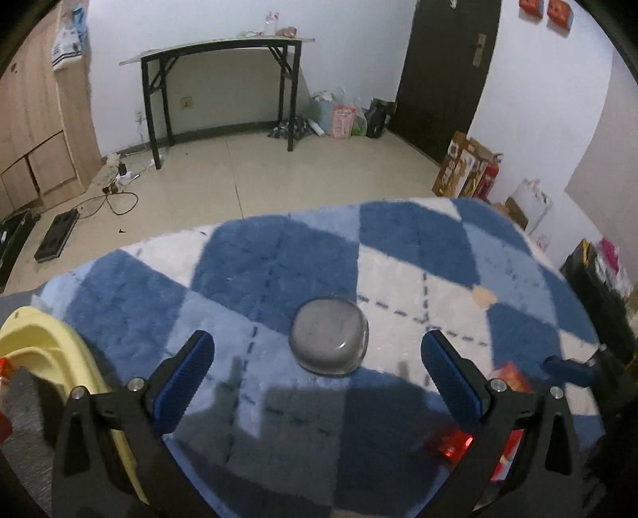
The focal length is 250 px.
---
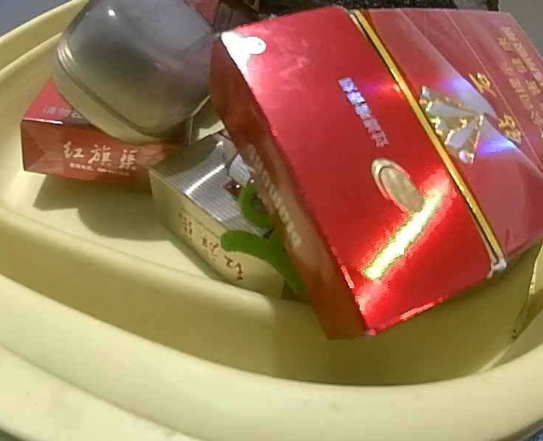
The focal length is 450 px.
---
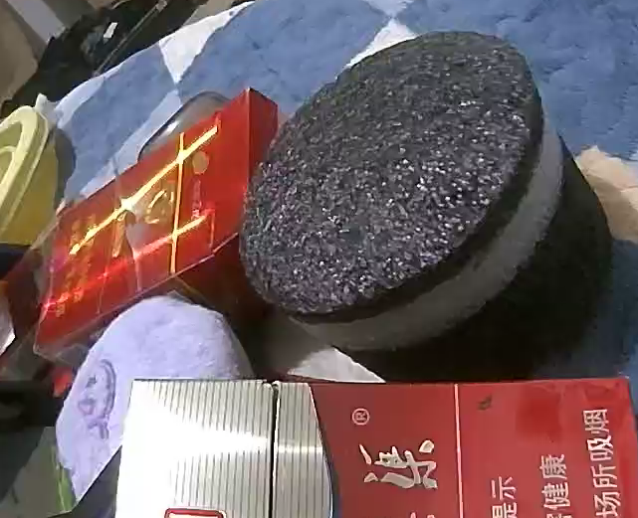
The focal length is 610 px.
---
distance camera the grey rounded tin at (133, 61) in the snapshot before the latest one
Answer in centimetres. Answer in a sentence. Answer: Measured from the camera, the grey rounded tin at (133, 61) in the snapshot before the latest one is 10.8 cm away.
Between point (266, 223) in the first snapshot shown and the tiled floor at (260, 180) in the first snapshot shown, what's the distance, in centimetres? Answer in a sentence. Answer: The tiled floor at (260, 180) in the first snapshot shown lies at a distance from point (266, 223) in the first snapshot shown of about 103.9 cm.
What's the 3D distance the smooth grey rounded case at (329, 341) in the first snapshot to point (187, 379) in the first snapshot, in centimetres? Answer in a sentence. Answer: distance from the smooth grey rounded case at (329, 341) in the first snapshot to point (187, 379) in the first snapshot is roughly 8.5 cm
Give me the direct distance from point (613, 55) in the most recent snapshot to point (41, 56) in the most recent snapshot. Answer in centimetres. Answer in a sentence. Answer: Point (613, 55) in the most recent snapshot and point (41, 56) in the most recent snapshot are 267.9 cm apart.
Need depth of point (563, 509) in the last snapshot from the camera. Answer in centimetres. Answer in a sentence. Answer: The distance from the camera to point (563, 509) in the last snapshot is 8.6 cm.
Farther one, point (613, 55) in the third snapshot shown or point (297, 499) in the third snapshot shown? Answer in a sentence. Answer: Of point (613, 55) in the third snapshot shown and point (297, 499) in the third snapshot shown, the more remote from the camera is point (613, 55) in the third snapshot shown.
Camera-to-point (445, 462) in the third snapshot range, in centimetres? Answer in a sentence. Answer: Point (445, 462) in the third snapshot lies at roughly 9.3 cm from the camera.
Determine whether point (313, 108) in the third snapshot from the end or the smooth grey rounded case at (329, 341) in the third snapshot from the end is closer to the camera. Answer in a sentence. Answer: For point (313, 108) in the third snapshot from the end versus the smooth grey rounded case at (329, 341) in the third snapshot from the end, closer to the camera is the smooth grey rounded case at (329, 341) in the third snapshot from the end.
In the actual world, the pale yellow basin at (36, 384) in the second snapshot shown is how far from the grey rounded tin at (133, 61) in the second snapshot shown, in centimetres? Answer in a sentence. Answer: distance from the pale yellow basin at (36, 384) in the second snapshot shown to the grey rounded tin at (133, 61) in the second snapshot shown is roughly 8.2 cm
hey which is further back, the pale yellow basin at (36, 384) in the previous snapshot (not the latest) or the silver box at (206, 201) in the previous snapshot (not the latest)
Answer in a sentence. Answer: Measured from the camera, the farther of the pale yellow basin at (36, 384) in the previous snapshot (not the latest) and the silver box at (206, 201) in the previous snapshot (not the latest) is the silver box.
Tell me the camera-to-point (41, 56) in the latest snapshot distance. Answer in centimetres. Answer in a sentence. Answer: The distance between the lens and point (41, 56) in the latest snapshot is 237.5 cm.
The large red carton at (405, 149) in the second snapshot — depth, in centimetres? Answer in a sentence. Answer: From where the picture was taken, the large red carton at (405, 149) in the second snapshot is about 7.1 cm away.
